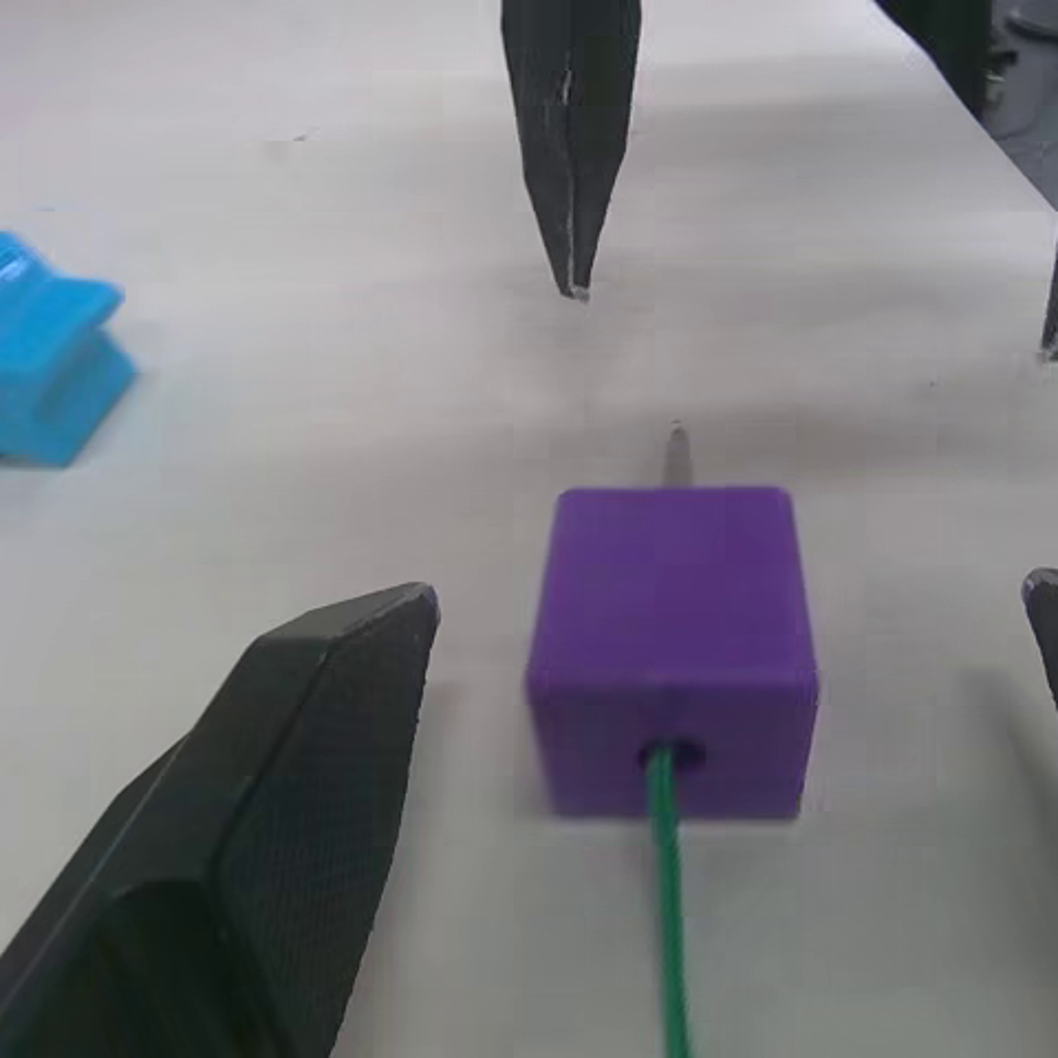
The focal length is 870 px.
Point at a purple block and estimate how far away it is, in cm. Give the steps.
Location: (671, 638)
Opposite edges: (532, 652), (812, 652)
Span in the image = 812 - 532 = 280 px
Real span ≈ 2.7 cm
Distance from the camera = focal length * real span / span in the image = 870 * 2.7 / 280 = 8.4 cm
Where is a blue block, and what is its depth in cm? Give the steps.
Location: (40, 373)
Opposite edges: (41, 261), (41, 463)
Span in the image = 463 - 261 = 202 px
Real span ≈ 3.6 cm
Distance from the camera = focal length * real span / span in the image = 870 * 3.6 / 202 = 15.5 cm
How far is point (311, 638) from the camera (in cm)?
7.7
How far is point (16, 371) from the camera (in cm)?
14.1
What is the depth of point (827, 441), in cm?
15.0
